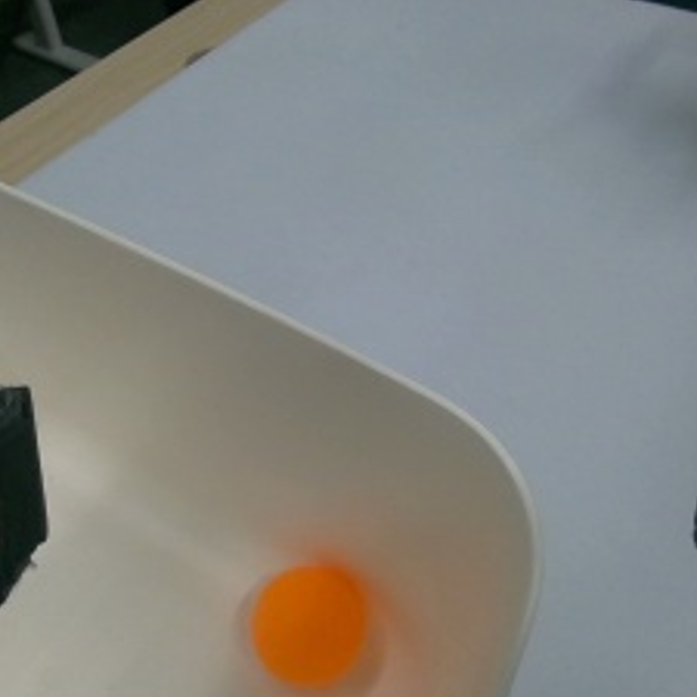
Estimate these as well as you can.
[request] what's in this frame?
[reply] An orange ball sits in the corner of an off-white bin on a pale tabletop, with dark gripper parts at the edges.
[request] Would you mind estimating how wide the orange ball at (311, 621) is? Report lengths in cm. Leave out the unit.
[reply] 4.1
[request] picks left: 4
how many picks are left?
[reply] 4 picks
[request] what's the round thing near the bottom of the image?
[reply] an orange ball
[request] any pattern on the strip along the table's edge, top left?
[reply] light wood look
